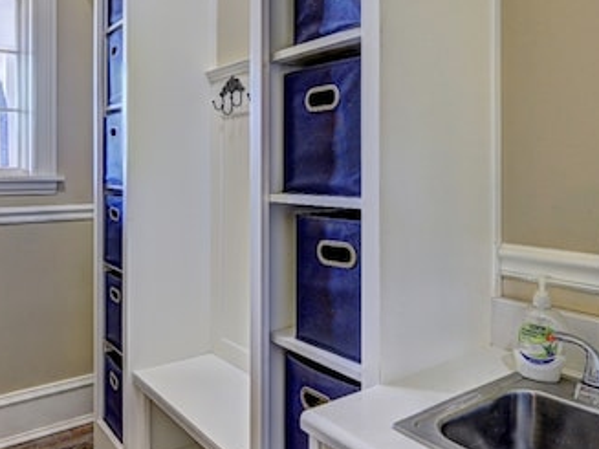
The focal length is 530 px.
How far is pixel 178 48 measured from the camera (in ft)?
7.10

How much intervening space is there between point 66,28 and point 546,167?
95.1 inches

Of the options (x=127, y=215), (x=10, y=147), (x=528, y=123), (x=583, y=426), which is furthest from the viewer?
(x=10, y=147)

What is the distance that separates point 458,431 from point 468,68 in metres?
0.80

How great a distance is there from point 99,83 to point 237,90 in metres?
0.68

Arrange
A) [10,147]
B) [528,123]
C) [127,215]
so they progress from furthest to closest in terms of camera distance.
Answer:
[10,147] > [127,215] > [528,123]

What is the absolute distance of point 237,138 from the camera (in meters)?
2.16

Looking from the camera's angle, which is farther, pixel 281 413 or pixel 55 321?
pixel 55 321

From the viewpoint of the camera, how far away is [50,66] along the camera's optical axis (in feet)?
8.49

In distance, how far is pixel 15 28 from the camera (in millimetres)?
2569

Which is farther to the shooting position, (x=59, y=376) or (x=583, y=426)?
(x=59, y=376)

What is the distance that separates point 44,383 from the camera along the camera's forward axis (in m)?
2.74

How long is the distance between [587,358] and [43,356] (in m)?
2.51

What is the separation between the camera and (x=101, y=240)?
7.86 ft

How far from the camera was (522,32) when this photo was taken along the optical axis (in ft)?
4.12

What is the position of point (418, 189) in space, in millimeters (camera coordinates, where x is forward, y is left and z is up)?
(1154, -261, 80)

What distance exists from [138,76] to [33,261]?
118cm

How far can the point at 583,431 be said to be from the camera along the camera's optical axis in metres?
1.06

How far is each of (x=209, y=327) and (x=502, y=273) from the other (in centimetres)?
141

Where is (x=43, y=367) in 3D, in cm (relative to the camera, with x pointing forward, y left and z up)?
(273, 128, -70)

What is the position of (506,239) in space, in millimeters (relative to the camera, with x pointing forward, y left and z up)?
(1349, -526, -33)

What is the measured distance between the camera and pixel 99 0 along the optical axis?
2266 millimetres

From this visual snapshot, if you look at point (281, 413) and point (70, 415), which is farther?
point (70, 415)
